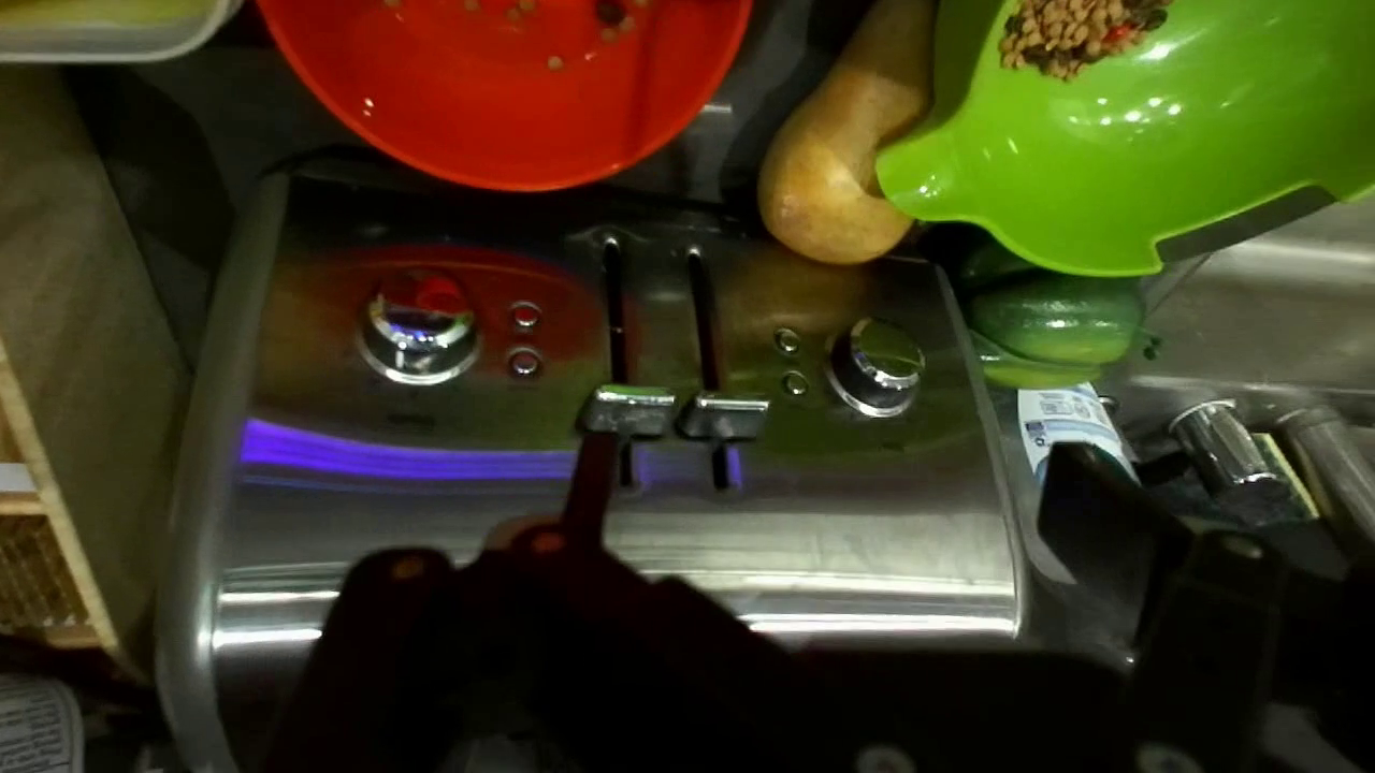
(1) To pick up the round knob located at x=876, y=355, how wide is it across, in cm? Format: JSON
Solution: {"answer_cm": 3.3}
